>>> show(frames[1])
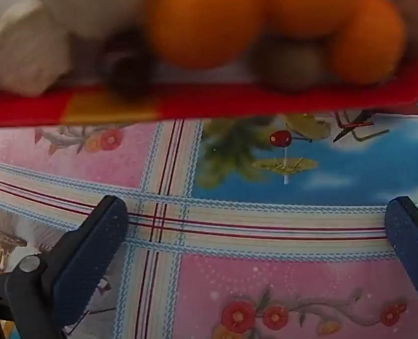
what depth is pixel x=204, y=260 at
Around 111 mm
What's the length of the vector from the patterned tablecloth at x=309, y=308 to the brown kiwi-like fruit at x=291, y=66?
Around 85 mm
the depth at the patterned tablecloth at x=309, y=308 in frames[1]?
Around 97 mm
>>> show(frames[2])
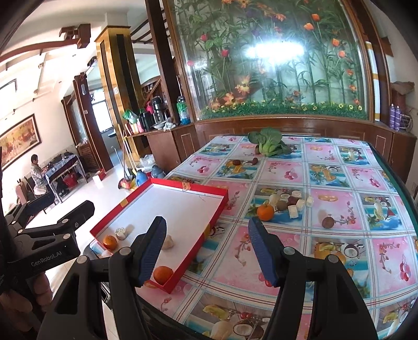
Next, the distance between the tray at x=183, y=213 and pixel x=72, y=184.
Around 4117 mm
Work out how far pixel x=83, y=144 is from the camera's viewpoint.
Around 3206 mm
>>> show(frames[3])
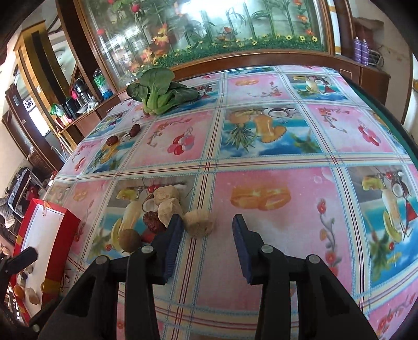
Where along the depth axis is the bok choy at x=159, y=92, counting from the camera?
Around 287 mm
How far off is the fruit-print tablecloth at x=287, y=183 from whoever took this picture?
Around 138 mm
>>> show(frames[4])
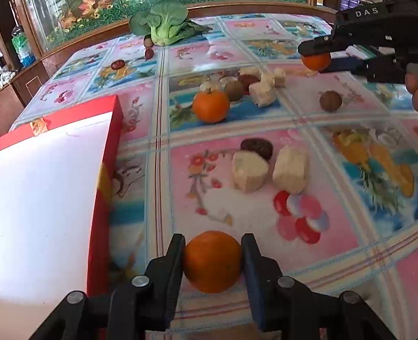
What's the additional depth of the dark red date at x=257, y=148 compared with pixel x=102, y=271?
Around 51 mm
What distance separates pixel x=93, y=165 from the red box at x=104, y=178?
Around 50 mm
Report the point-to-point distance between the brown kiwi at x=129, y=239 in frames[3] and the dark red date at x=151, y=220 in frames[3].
Around 28 mm
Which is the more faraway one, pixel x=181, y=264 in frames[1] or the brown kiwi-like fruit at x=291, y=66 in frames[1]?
Pixel x=181, y=264 in frames[1]
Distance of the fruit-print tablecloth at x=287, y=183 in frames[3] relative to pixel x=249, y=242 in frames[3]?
Around 81 mm
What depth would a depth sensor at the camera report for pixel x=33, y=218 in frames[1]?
Around 124 mm
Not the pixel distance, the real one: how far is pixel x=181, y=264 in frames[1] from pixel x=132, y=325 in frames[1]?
Around 32 mm
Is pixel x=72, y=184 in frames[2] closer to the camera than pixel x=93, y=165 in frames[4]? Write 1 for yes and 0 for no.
0
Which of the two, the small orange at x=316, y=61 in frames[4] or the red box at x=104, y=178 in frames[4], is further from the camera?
The small orange
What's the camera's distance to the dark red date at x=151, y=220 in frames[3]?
Around 134 mm
